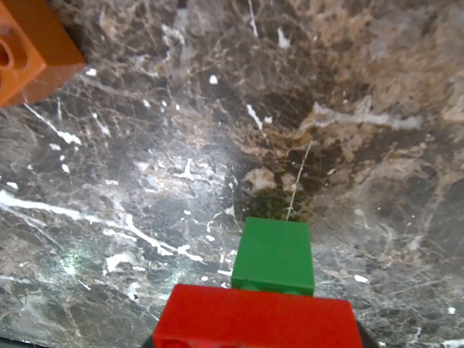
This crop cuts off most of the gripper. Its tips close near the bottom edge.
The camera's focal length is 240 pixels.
In the eye-in-hand camera, how far vertically is the green square brick at (x=274, y=256) from the gripper's approach line? Give it in centimeters.
up: 2.3 cm
Up or down, in the image from the gripper's camera, to point the fingers at the red oblong lego brick at (x=257, y=319)?
up
The red oblong lego brick at (x=257, y=319) sideways from the fingers: how far? Give it in centimeters.
left: 0.1 cm
